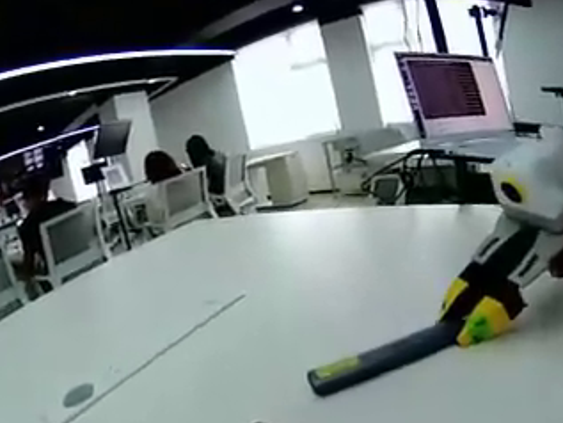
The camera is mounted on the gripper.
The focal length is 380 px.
Can you see whether the point at (x=334, y=114) or the point at (x=102, y=246) is farther from the camera?
=> That would be the point at (x=334, y=114).
closer to camera: the point at (x=114, y=185) or the point at (x=270, y=68)?
=> the point at (x=114, y=185)
Determine whether the point at (x=306, y=95) is located at a distance greater than 700 centimetres from the camera.
=> no
farther from camera: the point at (x=52, y=294) or the point at (x=315, y=130)?
=> I'd go with the point at (x=315, y=130).
need distance the point at (x=306, y=95) to the point at (x=114, y=185)
=> My estimate is 280 centimetres.
Please determine how far apart the point at (x=315, y=130) and the point at (x=270, y=68) are.
=> It's about 116 centimetres.
The point at (x=102, y=246) to the point at (x=52, y=294), how far?
=> About 161 centimetres apart.
